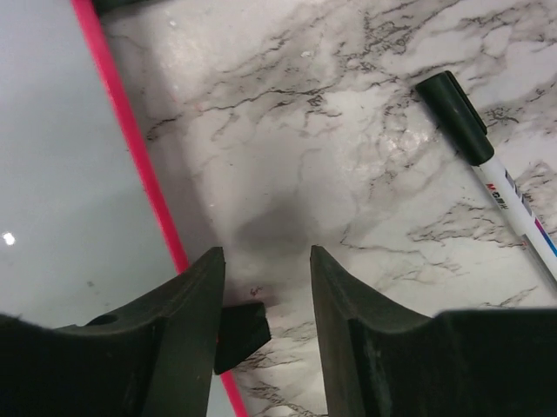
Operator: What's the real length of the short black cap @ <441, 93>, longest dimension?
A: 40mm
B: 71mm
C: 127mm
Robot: A
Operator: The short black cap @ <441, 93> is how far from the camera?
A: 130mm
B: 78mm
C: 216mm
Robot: A
